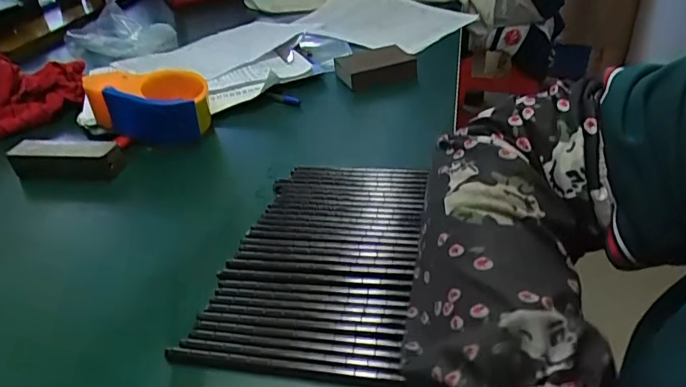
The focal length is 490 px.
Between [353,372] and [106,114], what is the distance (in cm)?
44.8

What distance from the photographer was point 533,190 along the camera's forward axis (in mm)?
251

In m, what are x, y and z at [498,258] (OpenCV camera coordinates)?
(0.073, 0.030, 0.232)

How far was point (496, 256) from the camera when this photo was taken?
232mm

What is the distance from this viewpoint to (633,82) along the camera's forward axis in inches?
9.62

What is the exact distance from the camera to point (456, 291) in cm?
23.4

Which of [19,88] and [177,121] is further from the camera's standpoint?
[19,88]

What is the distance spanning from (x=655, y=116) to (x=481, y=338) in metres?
0.127

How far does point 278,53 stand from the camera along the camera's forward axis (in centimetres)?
73.7

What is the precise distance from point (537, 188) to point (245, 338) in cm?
20.9

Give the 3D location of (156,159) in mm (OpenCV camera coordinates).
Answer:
(-221, -41, 583)

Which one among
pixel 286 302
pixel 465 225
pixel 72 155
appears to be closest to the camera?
pixel 465 225

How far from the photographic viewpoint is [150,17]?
1.262 meters

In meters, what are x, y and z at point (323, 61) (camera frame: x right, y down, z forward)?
(-0.030, -0.207, 0.773)

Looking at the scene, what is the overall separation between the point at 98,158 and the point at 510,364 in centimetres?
48.0

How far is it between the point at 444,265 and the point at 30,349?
300 millimetres

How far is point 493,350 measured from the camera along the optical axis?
0.197m

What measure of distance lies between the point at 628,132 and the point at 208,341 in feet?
0.907

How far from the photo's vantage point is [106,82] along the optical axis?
1.824ft

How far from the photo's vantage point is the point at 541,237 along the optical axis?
0.778ft

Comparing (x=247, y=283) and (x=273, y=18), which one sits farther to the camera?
(x=273, y=18)

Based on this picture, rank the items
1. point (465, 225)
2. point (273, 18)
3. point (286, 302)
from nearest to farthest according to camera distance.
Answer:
1. point (465, 225)
2. point (286, 302)
3. point (273, 18)

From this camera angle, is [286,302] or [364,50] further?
[364,50]
